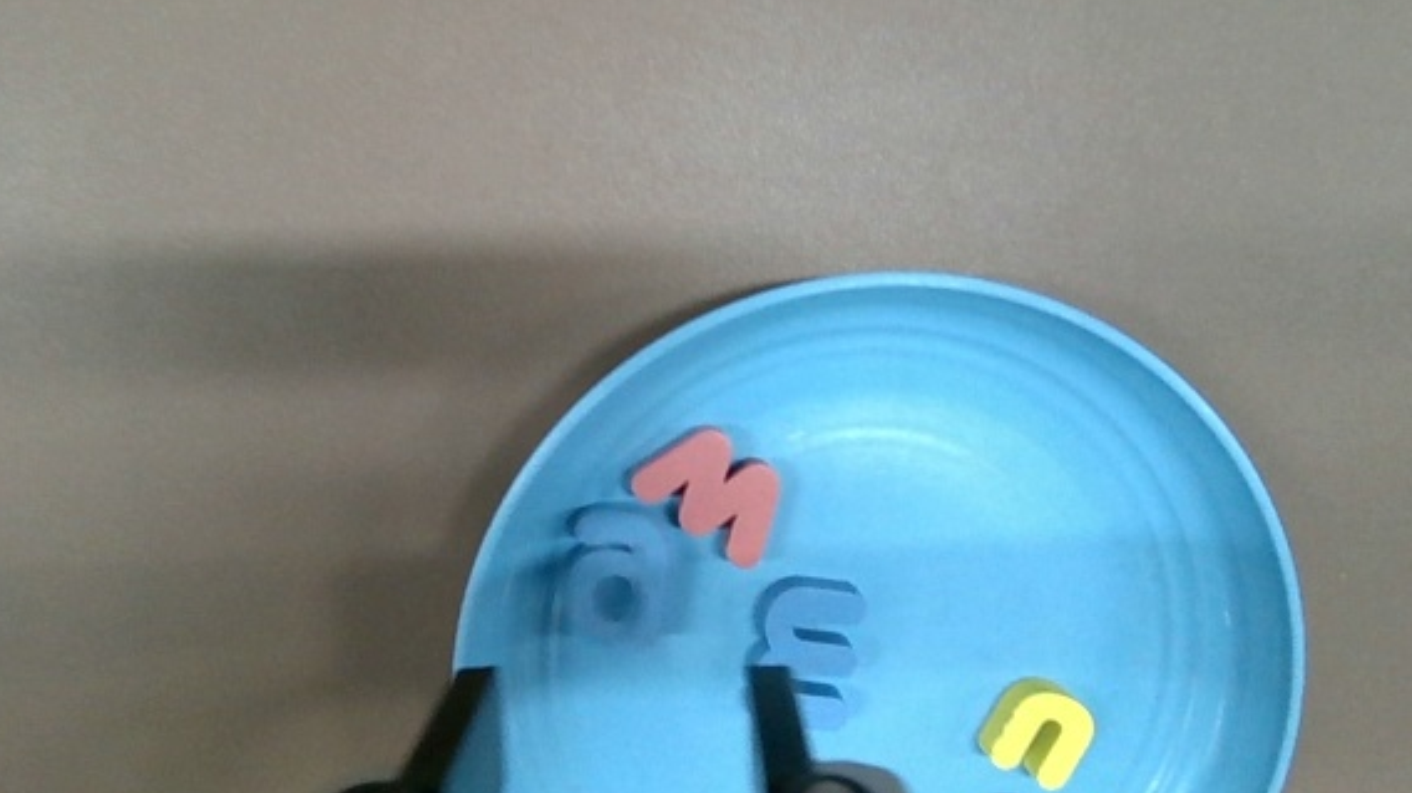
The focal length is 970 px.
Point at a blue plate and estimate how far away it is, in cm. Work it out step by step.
Pixel: (1015, 500)
Edges: (461, 638), (1294, 575)
Apparent size = √((1294 - 461)² + (638 - 575)²) = 835 px
Real size ≈ 18.9 cm
Distance from the camera = focal length × real size / apparent size = 970 × 18.9 / 835 = 22.0 cm
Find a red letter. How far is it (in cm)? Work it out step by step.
Pixel: (722, 495)
Edges: (662, 452), (769, 528)
Apparent size = √((769 - 662)² + (528 - 452)²) = 131 px
Real size ≈ 3.2 cm
Distance from the camera = focal length × real size / apparent size = 970 × 3.2 / 131 = 23.7 cm
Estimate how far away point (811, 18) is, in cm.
22.2
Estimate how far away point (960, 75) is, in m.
0.23
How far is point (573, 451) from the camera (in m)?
0.21
